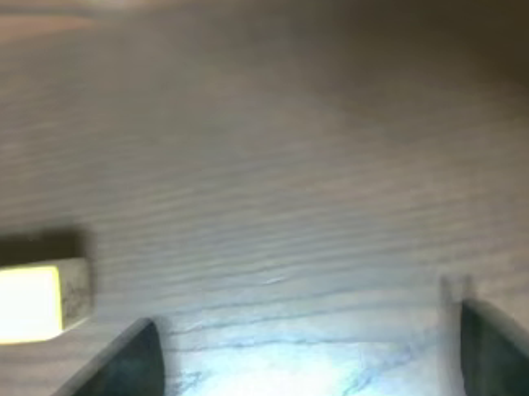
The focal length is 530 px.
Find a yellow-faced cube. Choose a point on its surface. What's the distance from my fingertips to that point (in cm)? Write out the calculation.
Where the fingertips would meet: at (299, 358), depth ~ 9.5 cm
Yellow-faced cube: at (39, 295), depth ~ 22.7 cm
Ahead = object depth - fingertip depth = 22.7 - 9.5 = 13.2 cm
Right of the fingertips ~ -11.3 cm
Down from the fingertips ~ 2.2 cm
Total distance = sqrt(ahead**2 + right**2 + down**2) = sqrt(13.2**2 + (-11.3)**2 + 2.2**2) = 17.5 cm
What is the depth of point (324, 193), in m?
0.254
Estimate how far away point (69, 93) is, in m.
0.263
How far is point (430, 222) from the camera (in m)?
0.251
